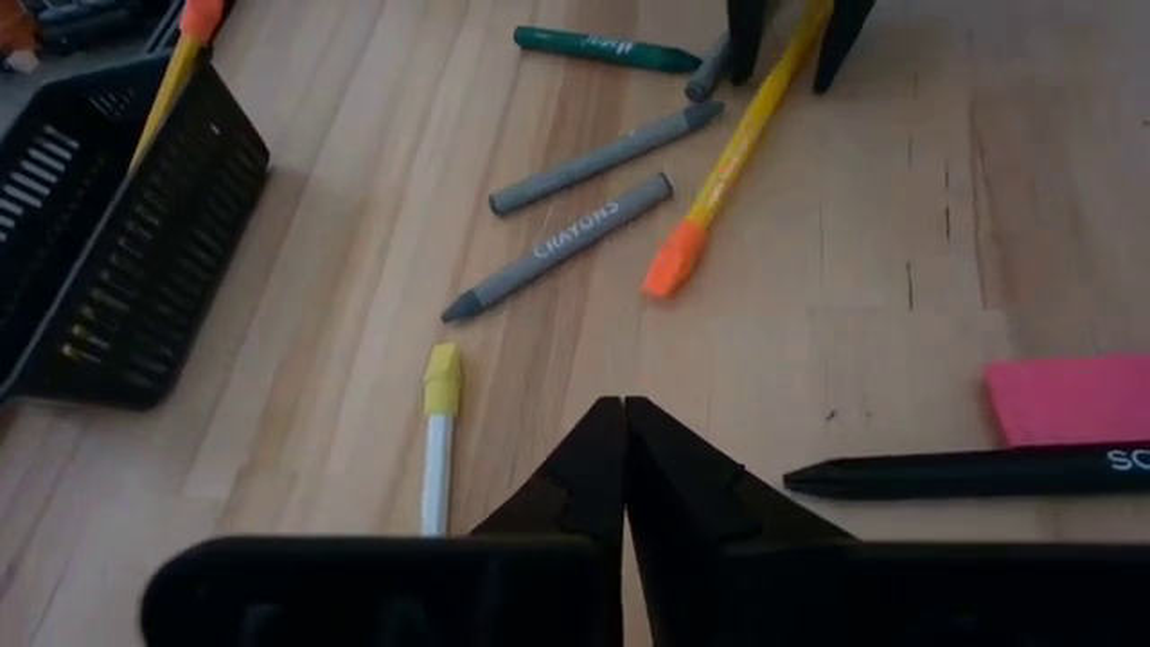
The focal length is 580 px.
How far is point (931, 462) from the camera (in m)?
0.130
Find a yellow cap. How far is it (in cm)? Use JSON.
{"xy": [444, 367], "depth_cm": 18.1}
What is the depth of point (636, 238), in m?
0.191
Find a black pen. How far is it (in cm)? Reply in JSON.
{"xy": [1071, 469], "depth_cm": 12.1}
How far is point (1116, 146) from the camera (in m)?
0.155
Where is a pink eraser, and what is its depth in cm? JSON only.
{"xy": [1064, 401], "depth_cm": 12.8}
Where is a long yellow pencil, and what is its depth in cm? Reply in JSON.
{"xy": [672, 266], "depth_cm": 17.3}
